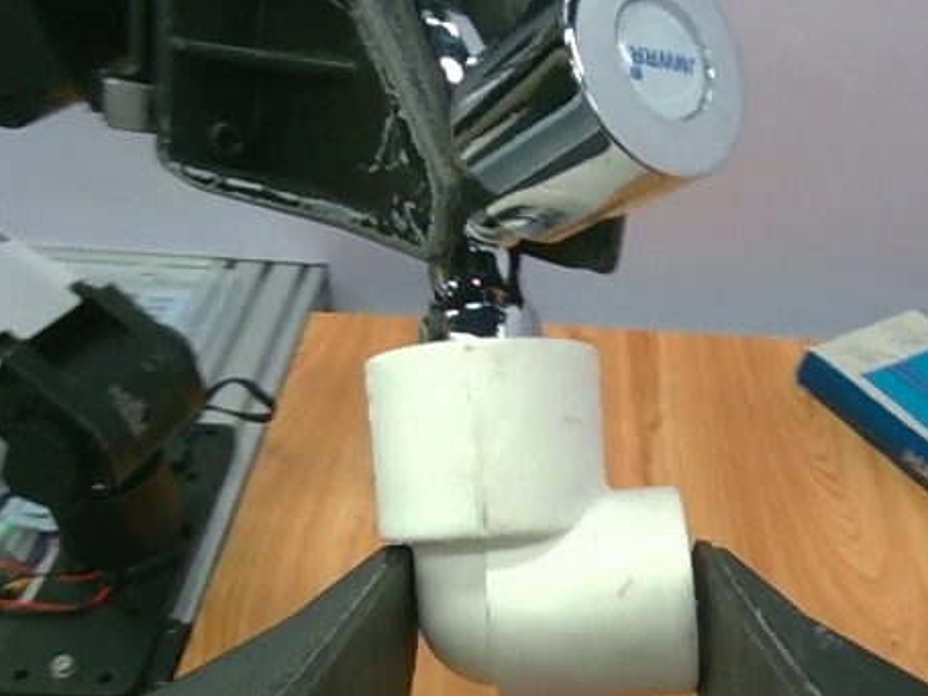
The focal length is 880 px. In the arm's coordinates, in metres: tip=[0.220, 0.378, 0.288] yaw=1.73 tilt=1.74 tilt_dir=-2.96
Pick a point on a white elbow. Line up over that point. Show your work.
White elbow: at (508, 470)
Spot straight below the gripper: (521, 570)
Error right in the image ≈ -0.004 m
Error up in the image ≈ -0.006 m (as if seen from straight overhead; perspective puts the point's pixel above the landing spot)
Image right, in the arm's axes = (cos(yaw), sin(yaw)) = (cos(1.73), sin(1.73)) = (-0.159, 0.987)
Image up, in the arm's axes = (-sin(yaw), cos(yaw)) = (-0.987, -0.159)
Move = error right × image right + error up × image up = -0.004 × (-0.159, 0.987) + (-0.006) × (-0.987, -0.159) = (0.007, -0.003) m
New position = tip + move = (0.220, 0.378) + (0.007, -0.003) = (0.227, 0.375) m
Length of the move = √(0.007² + (-0.003)²) = 0.008 m
Lined up before the move (within 0.02 m)? 0.008 < 0.02, so yes
